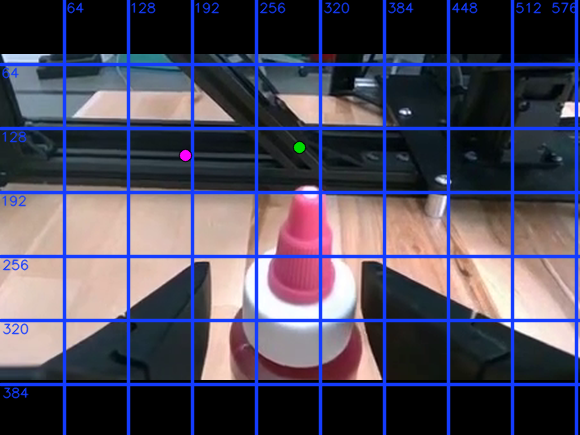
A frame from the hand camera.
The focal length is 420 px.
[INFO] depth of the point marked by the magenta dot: 30 centimeters
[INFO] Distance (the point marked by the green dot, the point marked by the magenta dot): 9 centimeters
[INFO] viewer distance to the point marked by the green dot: 27 centimeters
